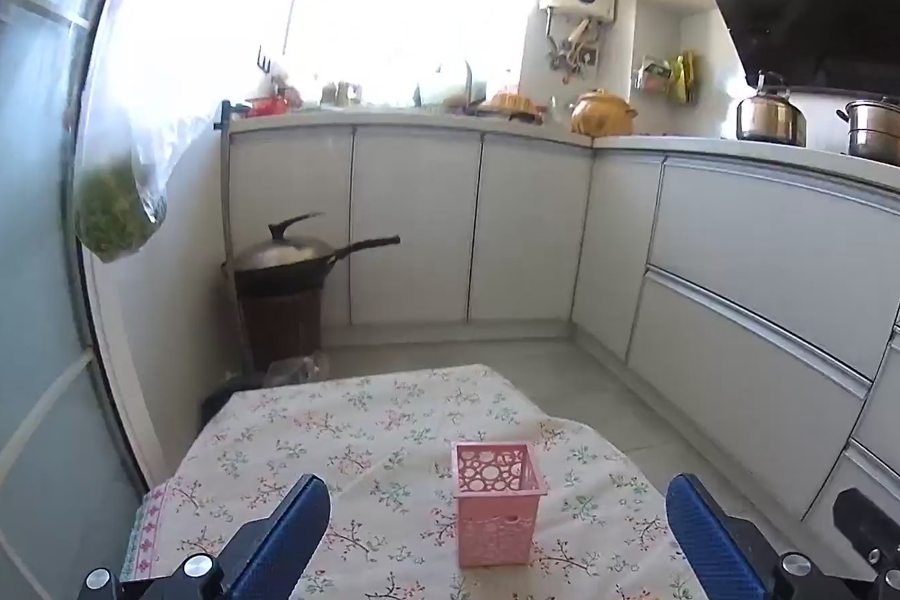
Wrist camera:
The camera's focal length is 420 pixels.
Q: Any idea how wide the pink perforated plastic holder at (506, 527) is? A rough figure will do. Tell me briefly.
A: Roughly 7cm.
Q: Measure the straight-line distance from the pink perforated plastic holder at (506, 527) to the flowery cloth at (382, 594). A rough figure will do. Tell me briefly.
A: Straight line: 13cm.
